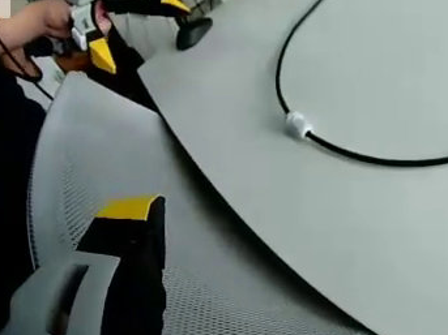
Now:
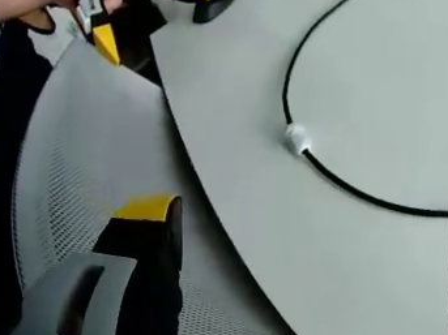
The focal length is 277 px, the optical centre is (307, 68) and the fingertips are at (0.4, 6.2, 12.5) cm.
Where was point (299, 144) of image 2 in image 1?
[301, 128]
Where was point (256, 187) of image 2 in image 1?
[266, 174]
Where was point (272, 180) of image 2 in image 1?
[279, 165]
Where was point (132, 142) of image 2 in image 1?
[137, 158]
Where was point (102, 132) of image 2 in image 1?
[107, 150]
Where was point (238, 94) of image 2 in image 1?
[233, 99]
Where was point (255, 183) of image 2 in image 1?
[264, 171]
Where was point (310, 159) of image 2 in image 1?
[314, 139]
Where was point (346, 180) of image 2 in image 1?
[352, 150]
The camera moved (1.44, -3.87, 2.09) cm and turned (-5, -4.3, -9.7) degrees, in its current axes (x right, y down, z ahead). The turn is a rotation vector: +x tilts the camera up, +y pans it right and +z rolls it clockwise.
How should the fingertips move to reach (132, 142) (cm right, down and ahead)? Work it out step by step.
In image 1: (137, 158)
Lens distortion: too large to triangulate
Depth by eye ~ 27.4 cm
Right of the camera ~ -20.9 cm
Down from the camera ~ 8.9 cm
Offset = (right, down, depth) - fingertips = (-20.9, 8.9, 27.4) - (0.4, 6.2, 12.5) = (-21.3, 2.7, 14.9) cm
Between the fingers? no
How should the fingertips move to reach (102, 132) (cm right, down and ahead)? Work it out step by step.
In image 1: (107, 150)
Lens distortion: too large to triangulate
Depth by eye ~ 24.4 cm
Right of the camera ~ -23.2 cm
Down from the camera ~ 7.2 cm
Offset = (right, down, depth) - fingertips = (-23.2, 7.2, 24.4) - (0.4, 6.2, 12.5) = (-23.6, 1.0, 11.9) cm
Between the fingers? no
